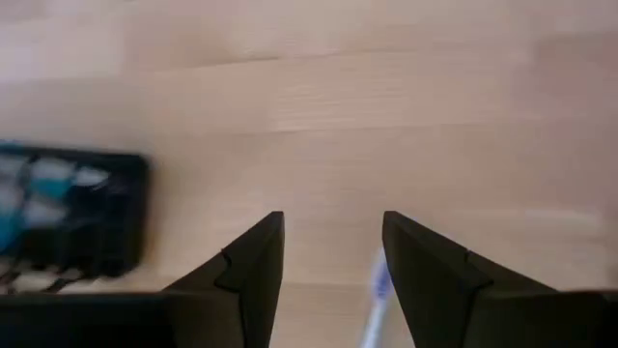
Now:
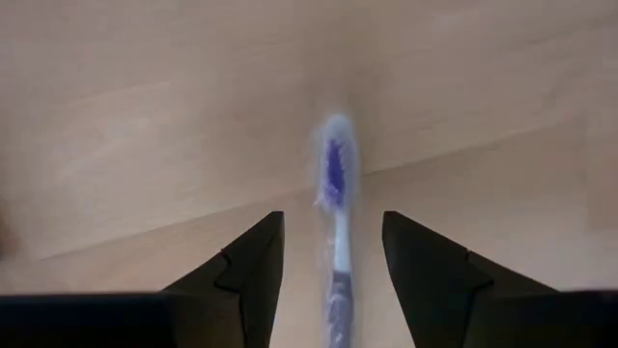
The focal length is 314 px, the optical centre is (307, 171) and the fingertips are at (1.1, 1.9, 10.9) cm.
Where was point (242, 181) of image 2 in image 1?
[327, 266]
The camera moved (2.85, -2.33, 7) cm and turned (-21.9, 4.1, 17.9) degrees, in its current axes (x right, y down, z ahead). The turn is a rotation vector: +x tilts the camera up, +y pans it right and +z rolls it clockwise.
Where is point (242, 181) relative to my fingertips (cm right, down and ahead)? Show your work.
Same point in image 1: (327, 266)
Lens distortion: small
Without the rotation = (327, 266) rotated by (21.9, -4.1, -17.9) degrees = (313, 138)
Disparity in x = 313 - 242 = 71 px
Pixels from centre = 313 - 307 = 6 px
Depth = (focal length × move right - pixels from centre × move ahead) / disparity = (314 × 2.85 - 6 × 7) / 71 = (894.9 - 42) / 71 = 852.9 / 71 = 12.0 cm
Right of the camera = (x - centre x) × depth / focal length = (242 - 307) × 12.0 / 314 = -2.5 cm
Down from the camera = (y - centre y) × depth / focal length = (181 - 171) × 12.0 / 314 = 0.4 cm
Offset = (right, down, depth) - fingertips = (-2.5, 0.4, 12.0) - (1.1, 1.9, 10.9) = (-3.6, -1.5, 1.1) cm
Between the fingers? no
